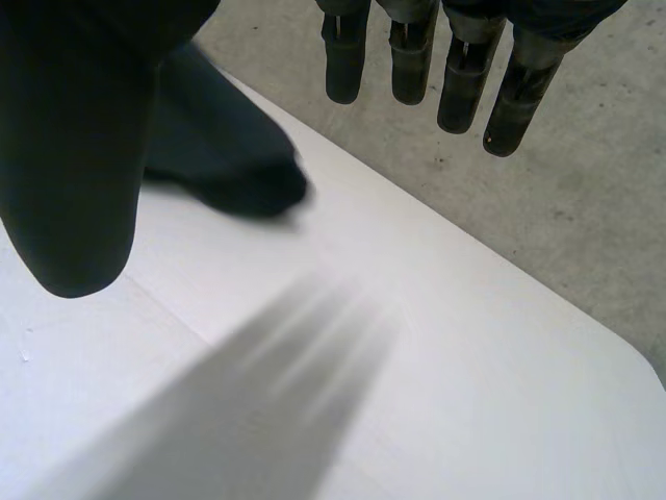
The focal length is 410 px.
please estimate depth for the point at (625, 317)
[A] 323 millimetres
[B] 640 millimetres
B
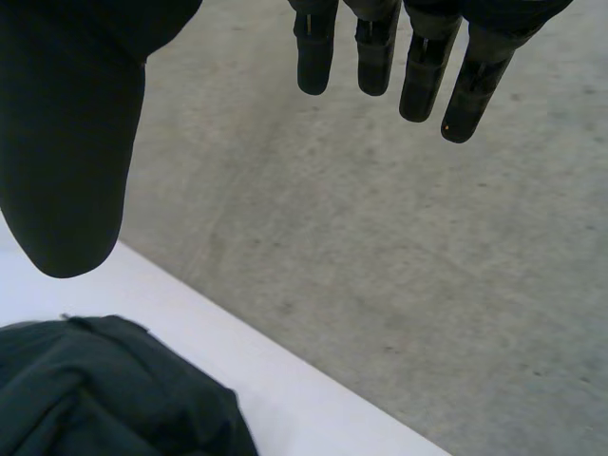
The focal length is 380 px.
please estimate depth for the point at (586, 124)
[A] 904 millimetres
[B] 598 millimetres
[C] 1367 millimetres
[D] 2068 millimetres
B
